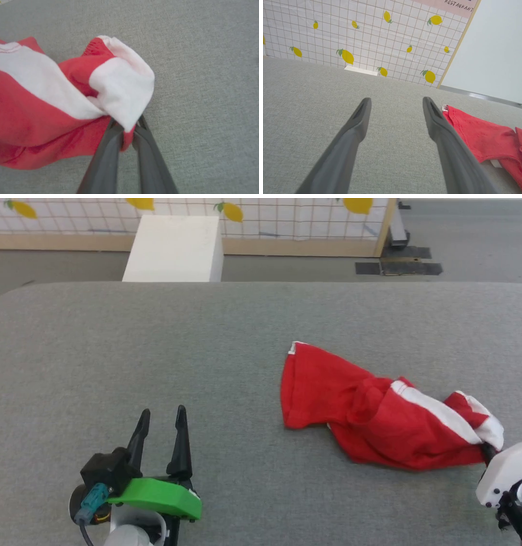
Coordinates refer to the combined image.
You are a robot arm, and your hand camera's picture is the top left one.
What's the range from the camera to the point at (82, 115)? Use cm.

The point at (82, 115) has a depth from the camera of 9.1 cm.

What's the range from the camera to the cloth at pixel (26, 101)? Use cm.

The cloth at pixel (26, 101) has a depth from the camera of 9.1 cm.

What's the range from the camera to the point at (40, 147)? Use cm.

The point at (40, 147) has a depth from the camera of 10.6 cm.

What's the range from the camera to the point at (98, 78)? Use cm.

The point at (98, 78) has a depth from the camera of 8.0 cm.

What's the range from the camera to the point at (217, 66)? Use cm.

The point at (217, 66) has a depth from the camera of 14.3 cm.

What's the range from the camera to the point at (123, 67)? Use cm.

The point at (123, 67) has a depth from the camera of 8.7 cm.

